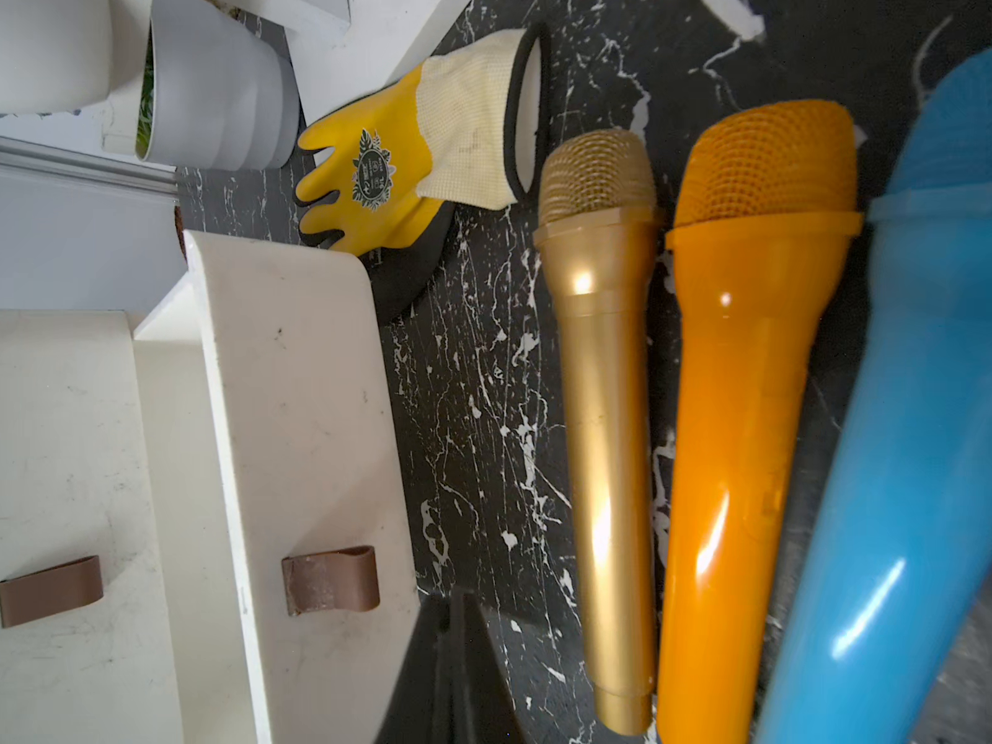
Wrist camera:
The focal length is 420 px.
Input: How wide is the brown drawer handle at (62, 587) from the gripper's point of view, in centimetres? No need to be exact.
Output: Close to 2 cm.
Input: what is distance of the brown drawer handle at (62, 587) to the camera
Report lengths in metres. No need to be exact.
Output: Close to 0.20 m.
